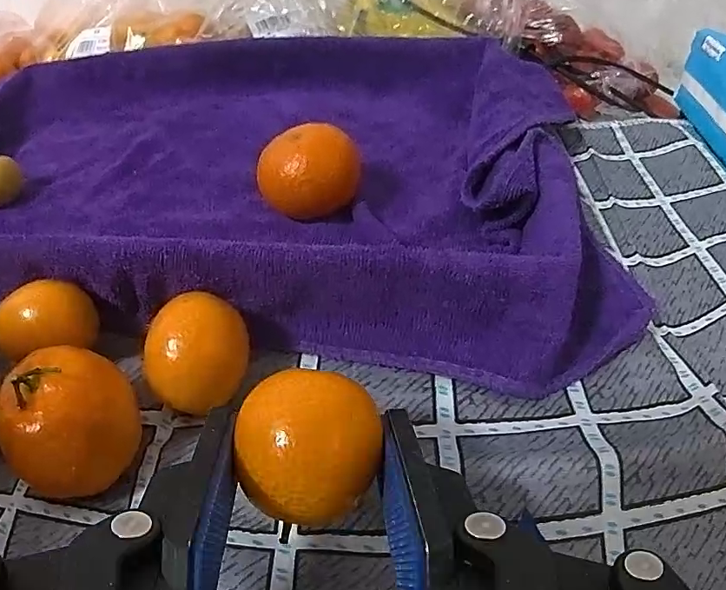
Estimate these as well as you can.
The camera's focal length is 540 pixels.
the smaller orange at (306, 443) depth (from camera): 9.8 centimeters.
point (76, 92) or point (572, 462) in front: Point (572, 462).
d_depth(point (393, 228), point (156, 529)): 13.8 centimeters.
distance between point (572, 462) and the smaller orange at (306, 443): 7.8 centimeters.
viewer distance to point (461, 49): 28.8 centimeters.
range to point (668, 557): 11.1 centimeters.
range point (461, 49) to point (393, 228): 15.0 centimeters.
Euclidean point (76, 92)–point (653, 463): 37.5 centimeters.
